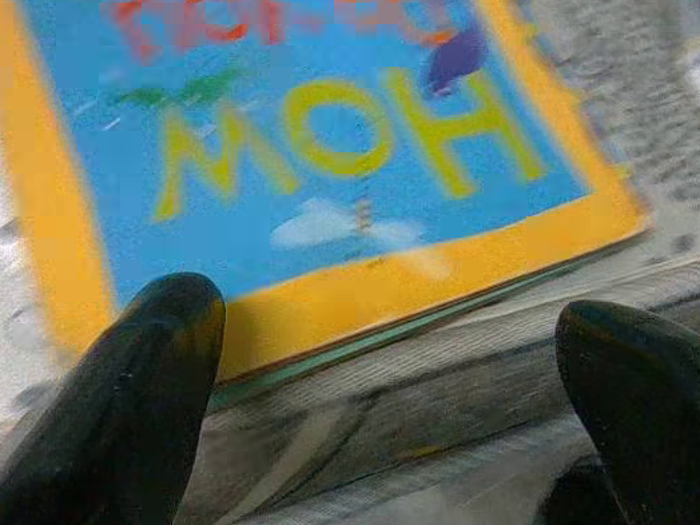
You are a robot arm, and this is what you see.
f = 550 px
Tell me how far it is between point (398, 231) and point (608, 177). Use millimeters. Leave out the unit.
74
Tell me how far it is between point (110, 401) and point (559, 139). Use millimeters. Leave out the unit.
146
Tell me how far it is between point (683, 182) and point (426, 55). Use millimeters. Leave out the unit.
93
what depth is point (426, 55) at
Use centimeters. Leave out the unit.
16.1
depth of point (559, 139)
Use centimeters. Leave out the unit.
16.3
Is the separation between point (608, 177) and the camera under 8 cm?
Nope.
